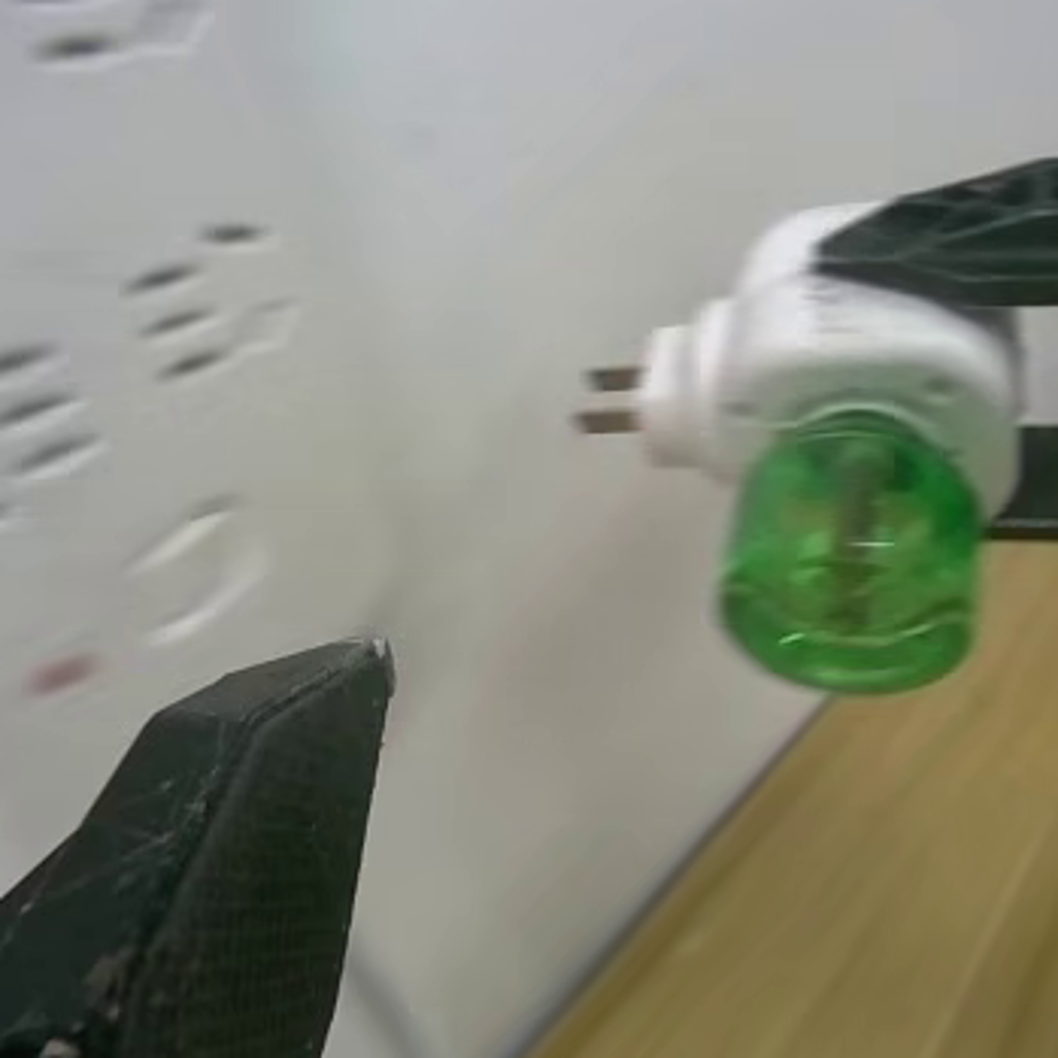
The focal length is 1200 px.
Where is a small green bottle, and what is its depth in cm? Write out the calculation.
Location: (859, 529)
Edge pixels: (840, 692), (864, 414)
Apparent size = sqrt((864 - 840)**2 + (692 - 414)**2) = 279 px
Real size ~ 4.3 cm
Depth = focal length * real size / apparent size = 1200 * 4.3 / 279 = 18.5 cm
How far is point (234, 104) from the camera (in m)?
0.16
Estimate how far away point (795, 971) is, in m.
0.38
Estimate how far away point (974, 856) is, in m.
0.43
